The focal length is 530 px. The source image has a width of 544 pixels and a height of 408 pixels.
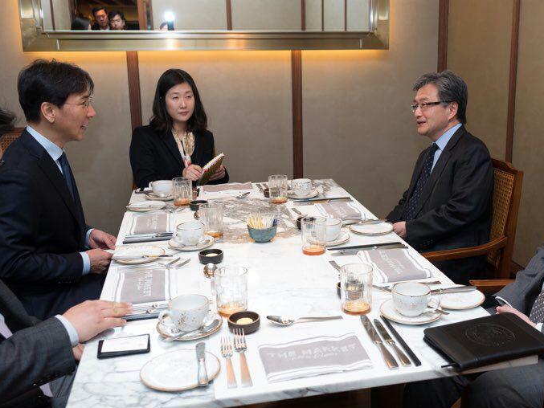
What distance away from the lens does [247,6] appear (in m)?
3.87

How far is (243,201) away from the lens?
2655mm

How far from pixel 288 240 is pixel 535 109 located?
6.64 feet

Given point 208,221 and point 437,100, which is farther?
point 437,100

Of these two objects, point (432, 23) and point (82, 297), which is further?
point (432, 23)

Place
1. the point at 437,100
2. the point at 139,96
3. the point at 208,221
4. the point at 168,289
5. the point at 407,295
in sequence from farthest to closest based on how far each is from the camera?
the point at 139,96 → the point at 437,100 → the point at 208,221 → the point at 168,289 → the point at 407,295

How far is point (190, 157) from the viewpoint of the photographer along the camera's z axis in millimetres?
3426

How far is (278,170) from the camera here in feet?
13.9

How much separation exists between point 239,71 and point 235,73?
3 centimetres

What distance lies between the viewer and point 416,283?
1.40 meters

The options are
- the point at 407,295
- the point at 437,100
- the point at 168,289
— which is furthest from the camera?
the point at 437,100

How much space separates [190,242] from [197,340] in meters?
0.69

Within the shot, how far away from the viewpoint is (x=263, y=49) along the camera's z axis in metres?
3.91

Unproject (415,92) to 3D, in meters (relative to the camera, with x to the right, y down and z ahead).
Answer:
(0.73, -0.56, 2.65)

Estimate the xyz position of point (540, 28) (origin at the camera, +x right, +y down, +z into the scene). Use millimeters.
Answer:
(1568, -1026, 3033)

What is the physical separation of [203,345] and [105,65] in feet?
10.2

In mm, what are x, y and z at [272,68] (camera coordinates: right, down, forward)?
(8, -1028, 4029)

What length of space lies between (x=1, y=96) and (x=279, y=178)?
2.28m

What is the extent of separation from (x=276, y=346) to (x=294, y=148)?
3076 millimetres

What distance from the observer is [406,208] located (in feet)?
9.06

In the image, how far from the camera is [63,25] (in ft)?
12.0

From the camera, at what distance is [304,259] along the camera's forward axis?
1.79 meters

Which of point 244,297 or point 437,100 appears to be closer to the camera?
point 244,297
